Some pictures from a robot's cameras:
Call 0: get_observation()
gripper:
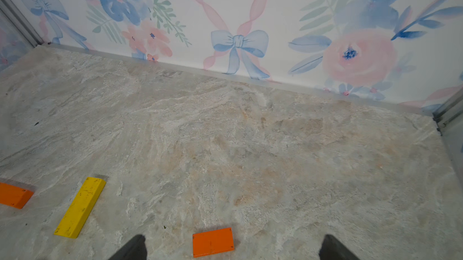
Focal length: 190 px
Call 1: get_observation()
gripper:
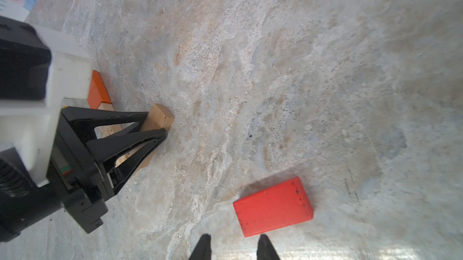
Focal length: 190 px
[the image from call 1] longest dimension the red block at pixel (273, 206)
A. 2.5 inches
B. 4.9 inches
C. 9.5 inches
A
